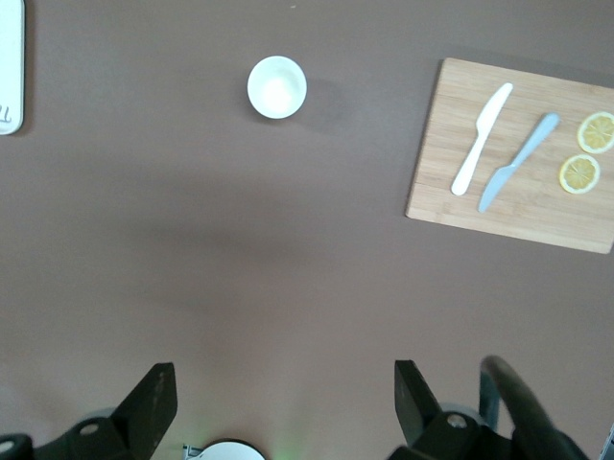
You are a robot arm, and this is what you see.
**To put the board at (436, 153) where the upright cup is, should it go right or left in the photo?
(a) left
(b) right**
(a)

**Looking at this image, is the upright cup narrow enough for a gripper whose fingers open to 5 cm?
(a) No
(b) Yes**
(a)

